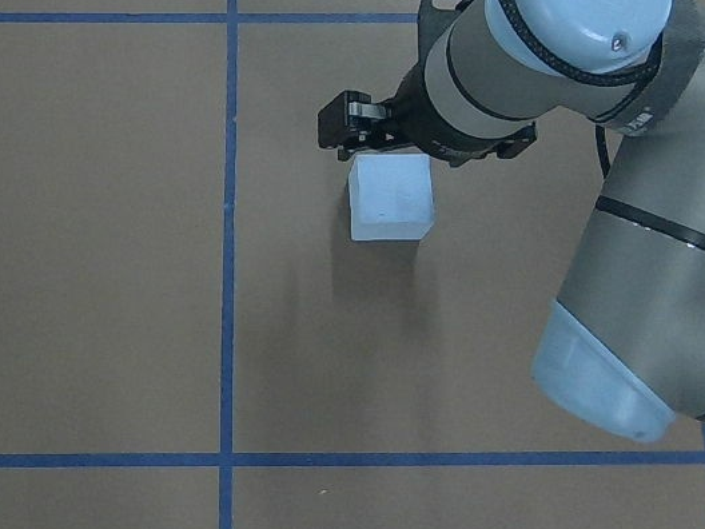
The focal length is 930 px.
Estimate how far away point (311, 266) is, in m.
0.816
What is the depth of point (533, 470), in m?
0.758
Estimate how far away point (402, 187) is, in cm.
78.0
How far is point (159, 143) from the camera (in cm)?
85.4
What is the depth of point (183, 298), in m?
0.804
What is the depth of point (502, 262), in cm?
82.0
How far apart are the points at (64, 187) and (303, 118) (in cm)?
22.6
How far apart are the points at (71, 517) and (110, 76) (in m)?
0.381
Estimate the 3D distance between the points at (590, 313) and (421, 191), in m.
0.304
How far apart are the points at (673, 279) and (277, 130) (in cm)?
44.2
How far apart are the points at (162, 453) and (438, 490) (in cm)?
22.5
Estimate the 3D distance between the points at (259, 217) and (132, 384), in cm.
17.9
